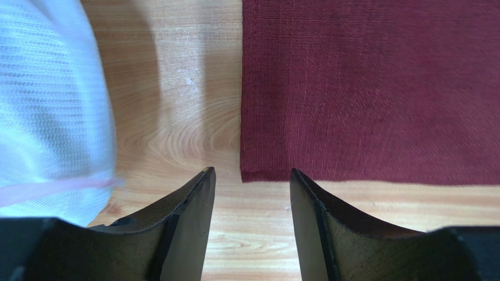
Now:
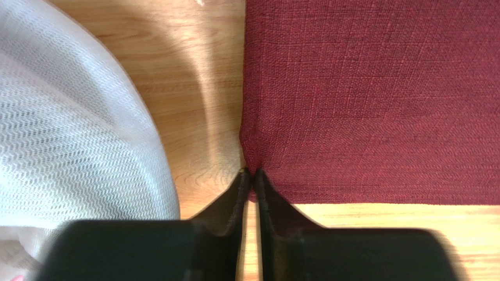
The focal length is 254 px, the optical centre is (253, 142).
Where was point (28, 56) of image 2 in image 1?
out of view
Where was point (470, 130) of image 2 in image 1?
[410, 100]
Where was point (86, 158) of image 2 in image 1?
[12, 37]
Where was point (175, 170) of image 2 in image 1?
[126, 130]
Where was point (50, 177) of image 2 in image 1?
out of view
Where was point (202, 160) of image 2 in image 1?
[153, 119]
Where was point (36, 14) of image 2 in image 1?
out of view
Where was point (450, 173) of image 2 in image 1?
[400, 150]
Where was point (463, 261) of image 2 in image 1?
hidden
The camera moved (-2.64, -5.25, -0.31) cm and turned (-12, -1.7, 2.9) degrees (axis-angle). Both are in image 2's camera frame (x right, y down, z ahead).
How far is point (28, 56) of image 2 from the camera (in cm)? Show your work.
Match in image 1: out of view, so can't triangulate
Depth ~ 7.2 cm
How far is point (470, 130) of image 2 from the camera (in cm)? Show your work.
Match in image 1: (410, 100)
Lens distortion: small
Corrected for the turn = (410, 100) rotated by (12, 1.7, -2.9) degrees = (427, 32)
Shift in y = 32 - 130 = -98 px
Pixels from centre = 32 - 142 = -110 px
Depth = (focal length * move down - pixels from centre * move ahead) / shift = (254 * (-5.25) - (-110) * (-0.31)) / (-98) = (-1333.5 - 34.1) / (-98) = -1367.6 / (-98) = 14.0 cm
